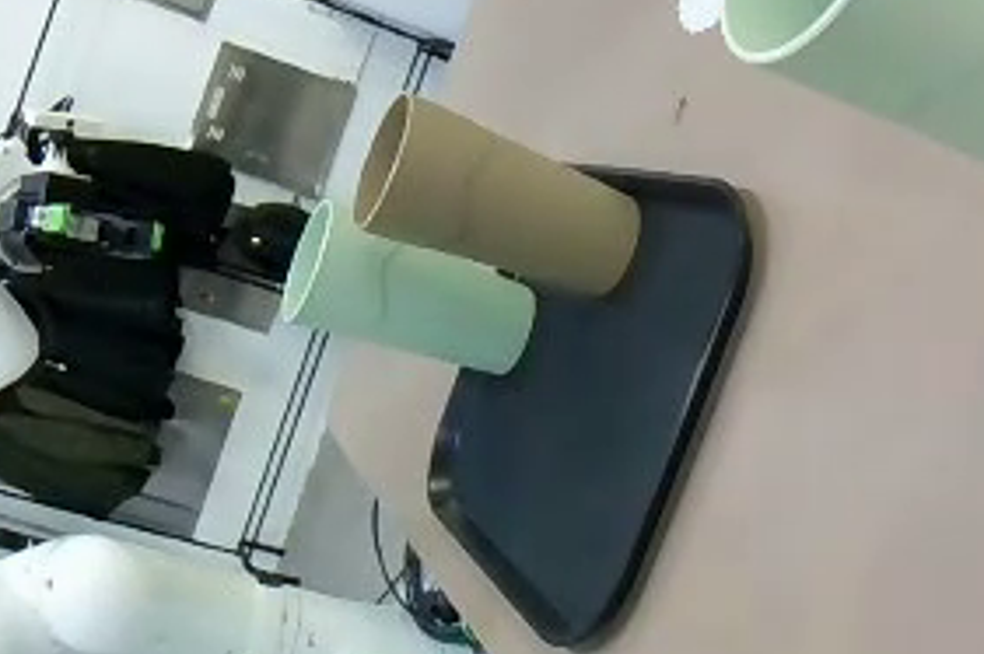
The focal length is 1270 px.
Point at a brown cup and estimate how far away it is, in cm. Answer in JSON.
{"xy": [453, 187], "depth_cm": 69.2}
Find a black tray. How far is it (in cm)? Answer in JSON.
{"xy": [562, 452], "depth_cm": 75.7}
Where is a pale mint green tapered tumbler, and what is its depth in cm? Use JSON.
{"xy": [358, 285], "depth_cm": 80.9}
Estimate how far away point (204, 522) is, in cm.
473.0
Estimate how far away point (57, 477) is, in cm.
424.2
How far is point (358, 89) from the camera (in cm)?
446.8
